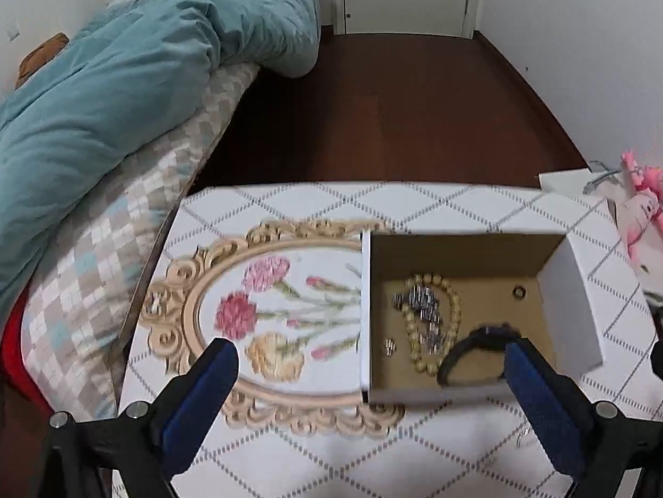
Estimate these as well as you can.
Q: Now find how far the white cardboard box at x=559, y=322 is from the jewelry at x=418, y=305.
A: 131 mm
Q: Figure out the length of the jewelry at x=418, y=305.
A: 77 mm
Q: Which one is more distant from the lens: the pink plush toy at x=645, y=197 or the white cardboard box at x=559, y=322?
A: The pink plush toy
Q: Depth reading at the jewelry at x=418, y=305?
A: 276 mm
